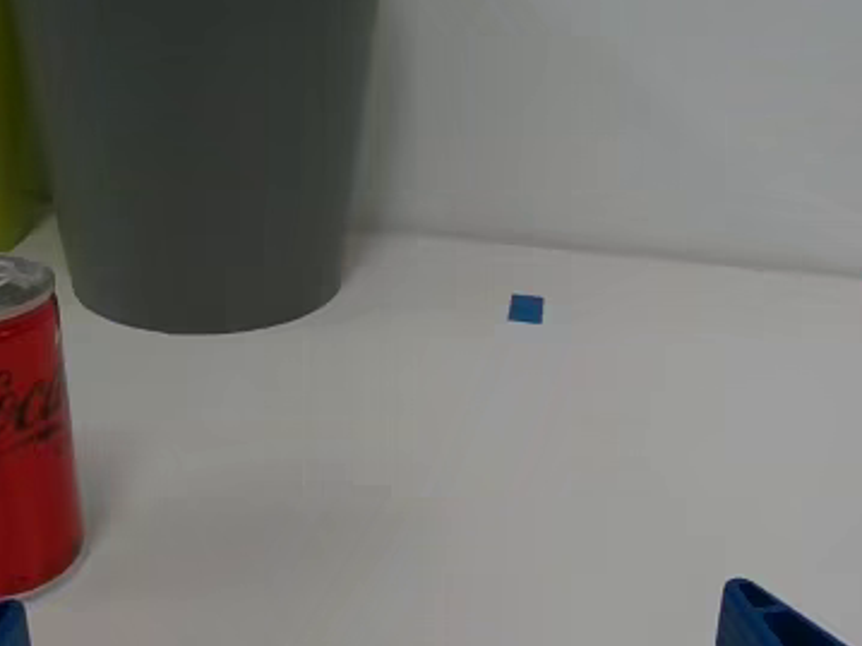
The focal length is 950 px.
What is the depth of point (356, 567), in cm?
33.3
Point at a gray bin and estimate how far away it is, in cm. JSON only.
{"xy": [198, 73], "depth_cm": 42.2}
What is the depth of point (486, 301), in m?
0.550
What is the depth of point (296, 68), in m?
0.437
